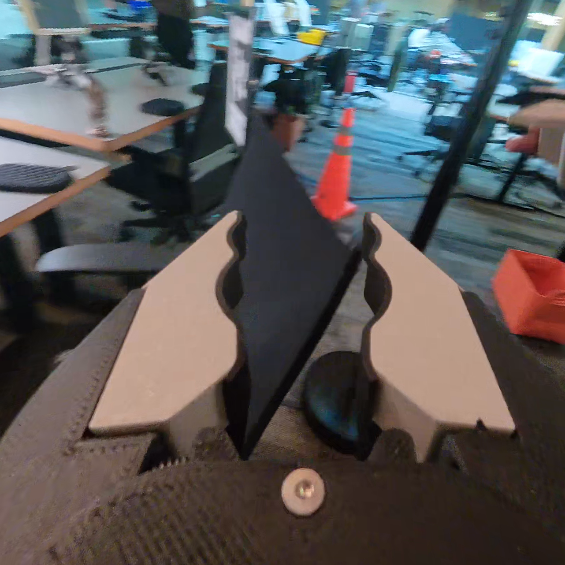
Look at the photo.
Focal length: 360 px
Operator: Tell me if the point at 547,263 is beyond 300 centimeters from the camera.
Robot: Nope.
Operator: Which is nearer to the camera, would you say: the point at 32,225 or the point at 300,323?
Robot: The point at 300,323.
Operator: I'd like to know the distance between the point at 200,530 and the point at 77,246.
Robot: Around 86.7 centimeters.
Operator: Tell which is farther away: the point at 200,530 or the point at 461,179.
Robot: The point at 461,179.
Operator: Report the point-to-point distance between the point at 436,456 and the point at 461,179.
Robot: Around 387.8 centimeters.
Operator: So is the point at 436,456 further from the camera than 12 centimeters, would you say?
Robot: Nope.
